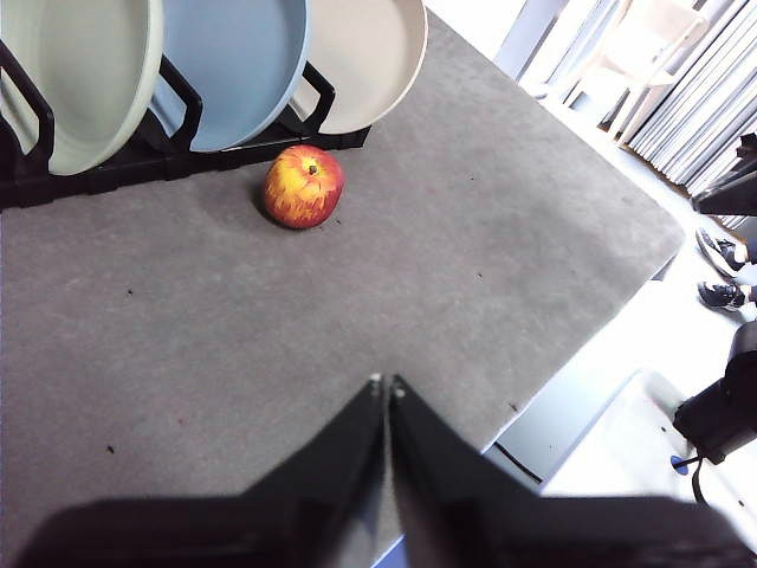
### How far must I push the gripper forward so the fingertips line up with the apple at <305, 178>?
a) 0.360 m b) 0.918 m c) 0.226 m d) 0.575 m
a

### What's the image-vertical offset of the rack at <154, 154> from the gripper's line in the wrist camera? Give it in m.
Up 0.013 m.

### How far are the gripper fingertips from the plate at <90, 53>?
a) 0.207 m b) 0.855 m c) 1.739 m d) 0.421 m
d

### Exercise: find the lateral displacement from the fingertips to the apple at <305, 178>.
a) right 0.071 m b) left 0.071 m
b

### Which way, and how far, should the hand shift sideways to be centered on the rack at <154, 154>?
a) left 0.205 m b) right 0.205 m
a

